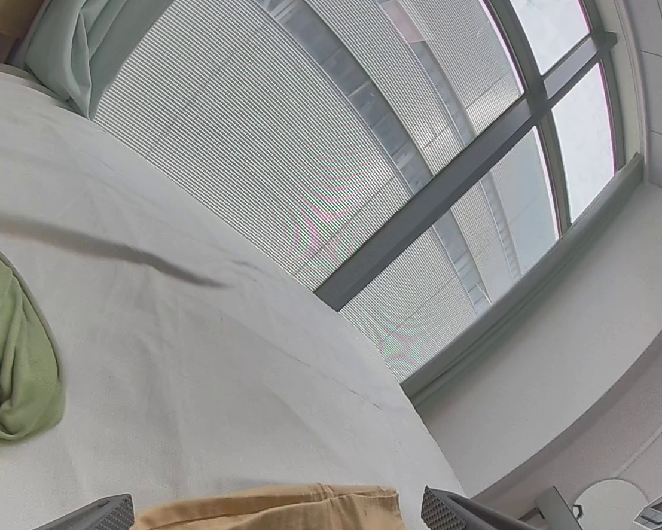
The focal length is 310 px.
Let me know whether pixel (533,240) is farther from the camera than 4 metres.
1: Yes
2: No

2: No

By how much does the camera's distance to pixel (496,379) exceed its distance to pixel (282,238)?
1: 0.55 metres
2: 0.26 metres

1: 0.55 metres

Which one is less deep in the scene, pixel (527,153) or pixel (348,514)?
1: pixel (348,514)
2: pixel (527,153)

1: pixel (348,514)

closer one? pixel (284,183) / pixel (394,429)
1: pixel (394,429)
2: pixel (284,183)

1: pixel (394,429)

